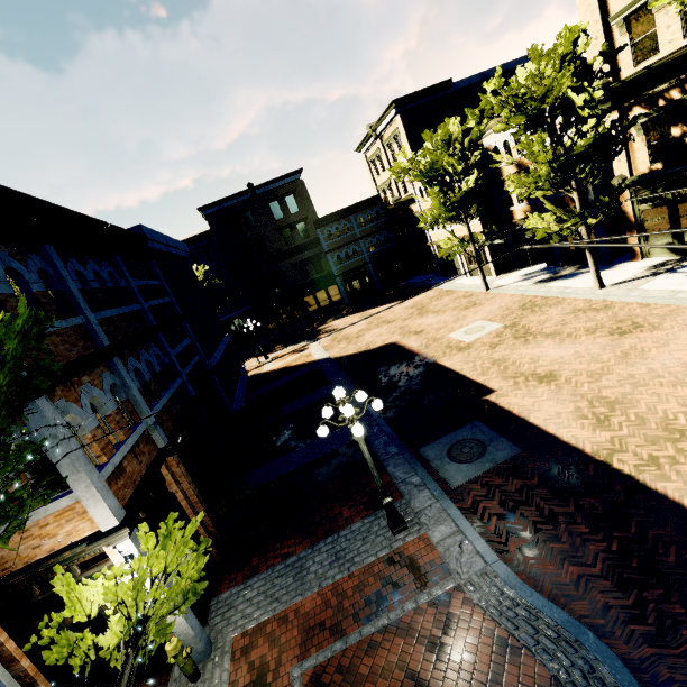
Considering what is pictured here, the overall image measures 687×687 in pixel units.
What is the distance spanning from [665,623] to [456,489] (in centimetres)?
414

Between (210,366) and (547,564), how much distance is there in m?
15.5

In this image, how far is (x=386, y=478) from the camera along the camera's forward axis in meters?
10.0

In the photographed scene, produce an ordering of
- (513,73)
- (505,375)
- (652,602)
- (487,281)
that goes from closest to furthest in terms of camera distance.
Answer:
1. (652,602)
2. (505,375)
3. (487,281)
4. (513,73)

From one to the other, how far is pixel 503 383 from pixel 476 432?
2849 millimetres

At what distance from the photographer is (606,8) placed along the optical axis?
14.8 m

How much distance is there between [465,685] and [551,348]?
11242 mm

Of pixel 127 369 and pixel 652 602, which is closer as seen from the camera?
pixel 652 602

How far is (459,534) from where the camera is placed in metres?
7.44

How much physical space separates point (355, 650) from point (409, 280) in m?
35.9

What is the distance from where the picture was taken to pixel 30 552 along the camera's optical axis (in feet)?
20.1

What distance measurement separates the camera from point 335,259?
40.0 meters

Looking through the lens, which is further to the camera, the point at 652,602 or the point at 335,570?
the point at 335,570

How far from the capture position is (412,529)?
8.04 meters

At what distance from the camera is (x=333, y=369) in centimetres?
2058

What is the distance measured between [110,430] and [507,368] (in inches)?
490

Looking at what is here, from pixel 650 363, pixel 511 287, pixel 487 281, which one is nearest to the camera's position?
pixel 650 363

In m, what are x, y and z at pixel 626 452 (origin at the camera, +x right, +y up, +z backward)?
(6.19, -2.38, -7.89)

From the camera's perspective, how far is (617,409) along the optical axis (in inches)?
363

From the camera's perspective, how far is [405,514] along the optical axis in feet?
27.9

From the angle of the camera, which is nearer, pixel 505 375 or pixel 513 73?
pixel 505 375

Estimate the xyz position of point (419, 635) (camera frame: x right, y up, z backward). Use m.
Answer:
(1.26, -4.85, -5.99)

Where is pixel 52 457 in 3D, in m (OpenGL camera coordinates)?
(-4.70, -1.83, -5.77)
